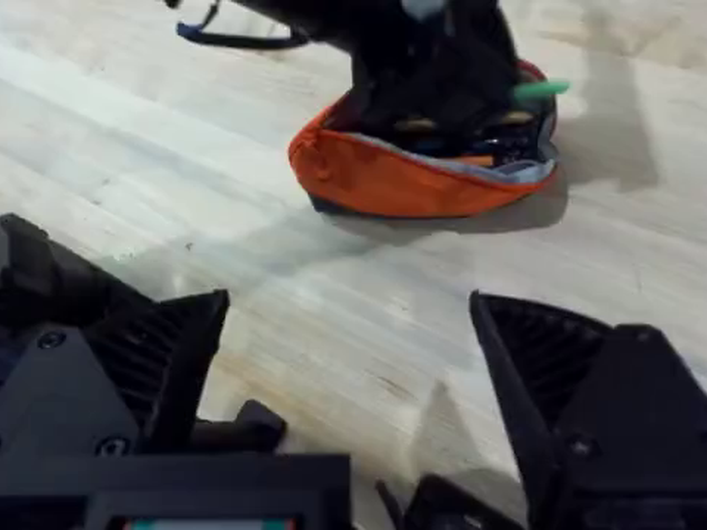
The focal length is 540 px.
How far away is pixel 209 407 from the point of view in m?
0.509

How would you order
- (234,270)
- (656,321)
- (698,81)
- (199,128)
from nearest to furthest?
(656,321) → (698,81) → (234,270) → (199,128)

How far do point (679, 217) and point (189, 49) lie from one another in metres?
0.536

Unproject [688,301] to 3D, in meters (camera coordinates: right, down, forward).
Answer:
(0.246, 0.026, 0.400)

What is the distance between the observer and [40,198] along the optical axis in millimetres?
649

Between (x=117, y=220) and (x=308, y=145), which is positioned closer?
(x=308, y=145)

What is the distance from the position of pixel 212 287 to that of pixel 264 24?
302 mm

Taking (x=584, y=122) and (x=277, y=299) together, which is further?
(x=277, y=299)

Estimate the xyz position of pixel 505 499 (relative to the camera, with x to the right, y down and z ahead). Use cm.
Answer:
(11.4, 17.6, 40.9)

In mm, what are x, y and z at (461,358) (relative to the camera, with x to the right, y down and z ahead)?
(88, 76, 443)

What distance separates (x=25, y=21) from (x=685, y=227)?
2.765 feet

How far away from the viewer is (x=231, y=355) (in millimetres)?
513

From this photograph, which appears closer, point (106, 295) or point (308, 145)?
point (308, 145)

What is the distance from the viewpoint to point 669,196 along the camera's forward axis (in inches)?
16.57

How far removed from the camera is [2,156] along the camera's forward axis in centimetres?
69.0

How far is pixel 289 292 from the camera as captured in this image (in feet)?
1.668

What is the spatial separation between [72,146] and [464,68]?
1.816ft

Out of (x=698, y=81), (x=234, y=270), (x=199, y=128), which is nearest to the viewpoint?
(x=698, y=81)

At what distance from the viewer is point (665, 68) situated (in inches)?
17.51

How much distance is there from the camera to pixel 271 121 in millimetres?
562

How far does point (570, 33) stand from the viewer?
1.569ft

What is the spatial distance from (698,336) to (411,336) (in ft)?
0.691

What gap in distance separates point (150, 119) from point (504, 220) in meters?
0.418
